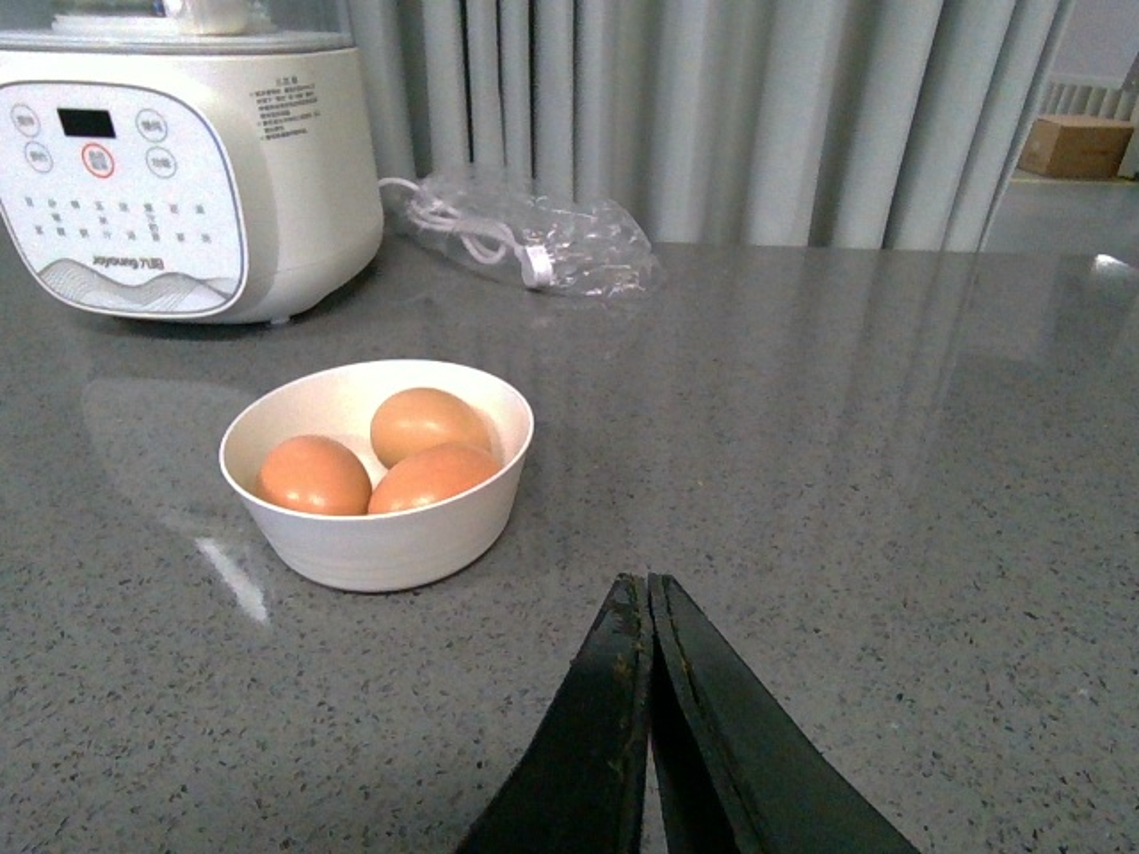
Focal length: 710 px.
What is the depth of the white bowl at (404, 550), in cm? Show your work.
Physical span ≈ 10.4 cm
Opposite edges: (234, 488), (521, 464)
Span in pixels = √((521 - 234)² + (488 - 464)²) = 288 px
Depth = focal length × physical span / span in pixels = 710 × 10.4 / 288 = 25.6 cm
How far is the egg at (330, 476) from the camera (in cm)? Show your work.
Physical span ≈ 4.0 cm
Opposite edges: (262, 465), (371, 483)
Span in pixels = √((371 - 262)² + (483 - 465)²) = 110 px
Depth = focal length × physical span / span in pixels = 710 × 4.0 / 110 = 25.8 cm
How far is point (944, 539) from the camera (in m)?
0.300
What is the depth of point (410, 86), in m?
0.630
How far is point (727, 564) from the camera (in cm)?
28.4
